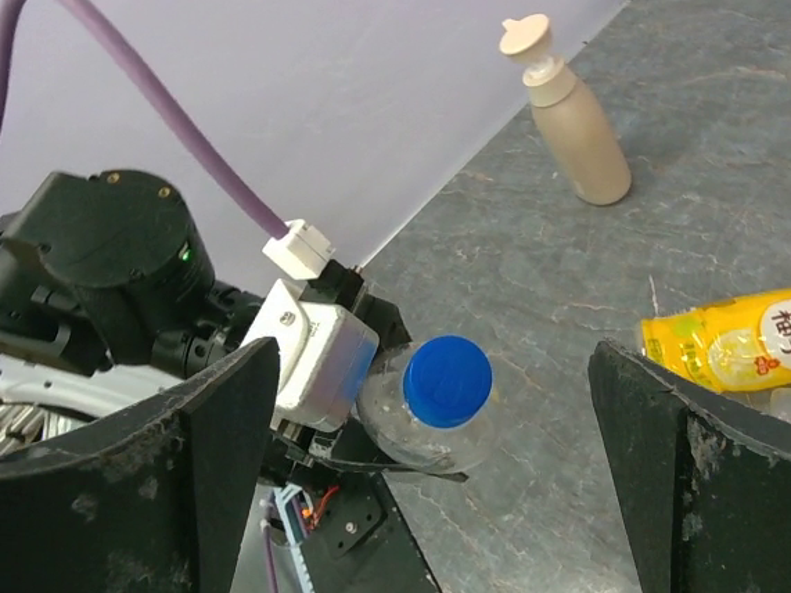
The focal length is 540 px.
**Question:** To make the blue cap seen at (x=448, y=376) bump the bottle seen at (x=576, y=132) by a sideways shove, should the shove go leftward or rightward, as the camera sees it? Format: JSON
**Answer:** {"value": "rightward"}

**Question:** Using a camera frame where z increases straight out from the lens, is the z value of the bottle seen at (x=576, y=132) smaller than that of the blue cap seen at (x=448, y=376)? Format: JSON
**Answer:** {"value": "no"}

**Question:** Sharing only one half of the picture, left or right, which half would mostly leave out the bottle seen at (x=576, y=132)? Format: JSON
**Answer:** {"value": "left"}

**Question:** Dragging both straight at the camera, does the bottle seen at (x=576, y=132) reach it before the blue cap seen at (x=448, y=376)? Format: JSON
**Answer:** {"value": "no"}

